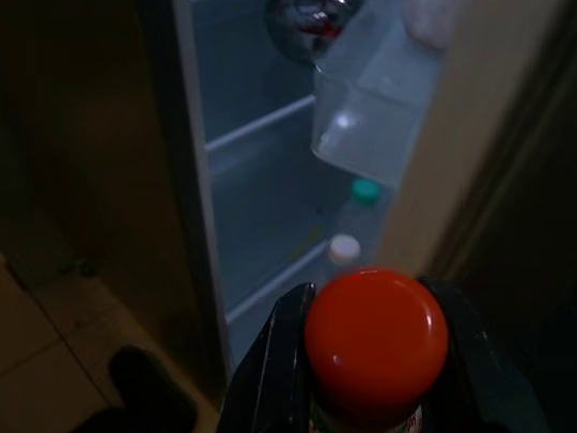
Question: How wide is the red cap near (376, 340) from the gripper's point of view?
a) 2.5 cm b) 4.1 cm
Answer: a) 2.5 cm

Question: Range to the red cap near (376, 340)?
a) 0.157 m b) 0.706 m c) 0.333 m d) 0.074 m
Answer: d) 0.074 m

